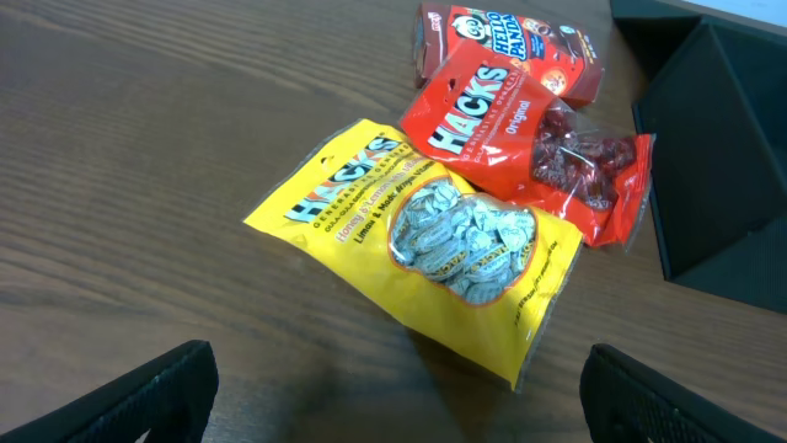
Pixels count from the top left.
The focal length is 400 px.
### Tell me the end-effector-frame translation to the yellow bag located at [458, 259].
You'd move 3.0 centimeters right, 2.6 centimeters down and 9.1 centimeters forward.

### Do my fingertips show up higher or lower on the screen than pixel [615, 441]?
The fingertips are higher in the photo.

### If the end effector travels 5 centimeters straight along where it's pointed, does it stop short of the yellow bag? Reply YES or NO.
YES

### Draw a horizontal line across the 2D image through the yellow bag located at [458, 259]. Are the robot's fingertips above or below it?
The robot's fingertips appear below the yellow bag located at [458, 259] in the 2D image.

